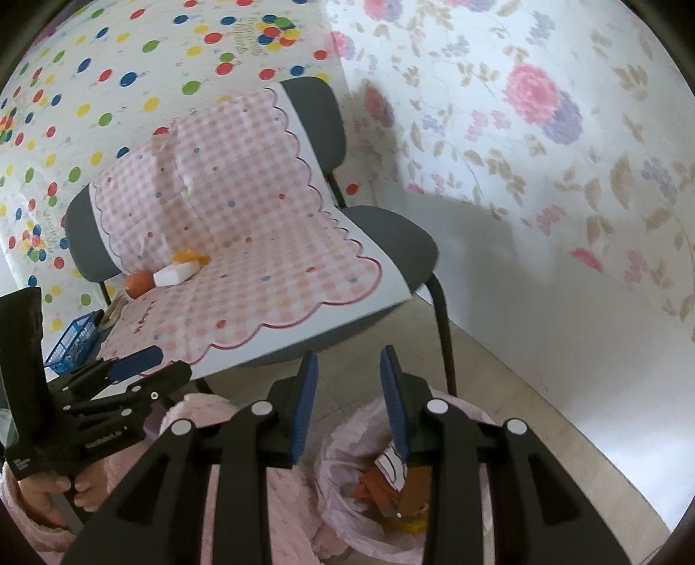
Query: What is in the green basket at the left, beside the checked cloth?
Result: The basket is blue, not green.
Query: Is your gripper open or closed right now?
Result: It's open.
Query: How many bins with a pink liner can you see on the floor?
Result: There is one bin with a pink liner on the floor.
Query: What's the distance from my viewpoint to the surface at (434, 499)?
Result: 48 mm
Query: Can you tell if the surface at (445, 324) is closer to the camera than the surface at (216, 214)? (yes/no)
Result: yes
